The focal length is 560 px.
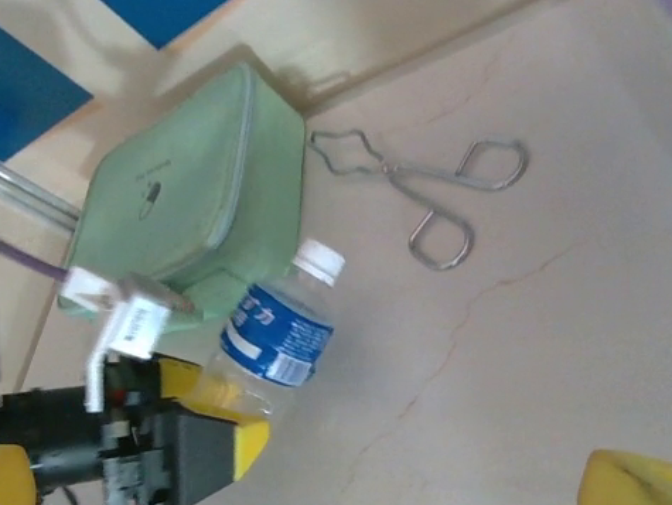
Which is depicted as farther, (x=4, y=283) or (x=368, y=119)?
(x=4, y=283)

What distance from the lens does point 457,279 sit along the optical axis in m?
0.380

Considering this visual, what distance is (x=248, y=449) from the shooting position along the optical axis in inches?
12.44

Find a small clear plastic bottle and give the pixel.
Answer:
(277,338)

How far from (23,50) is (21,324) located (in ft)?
1.302

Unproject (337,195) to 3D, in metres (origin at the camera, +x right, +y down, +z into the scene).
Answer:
(0.001, -0.049, 0.495)

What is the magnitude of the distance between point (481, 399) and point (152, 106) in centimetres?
51.2

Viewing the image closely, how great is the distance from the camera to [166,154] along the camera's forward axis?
54.0cm

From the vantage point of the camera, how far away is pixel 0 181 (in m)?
0.790

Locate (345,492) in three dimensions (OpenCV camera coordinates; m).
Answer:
(0.006, 0.156, 0.354)

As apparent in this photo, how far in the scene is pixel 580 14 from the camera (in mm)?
424

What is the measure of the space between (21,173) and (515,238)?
737 millimetres

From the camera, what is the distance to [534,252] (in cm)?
35.6

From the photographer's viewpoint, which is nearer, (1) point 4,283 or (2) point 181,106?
(2) point 181,106

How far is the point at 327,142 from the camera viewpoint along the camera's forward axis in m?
0.537

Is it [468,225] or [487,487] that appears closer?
[487,487]

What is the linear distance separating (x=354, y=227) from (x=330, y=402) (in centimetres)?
14.7

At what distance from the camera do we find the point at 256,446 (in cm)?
32.5
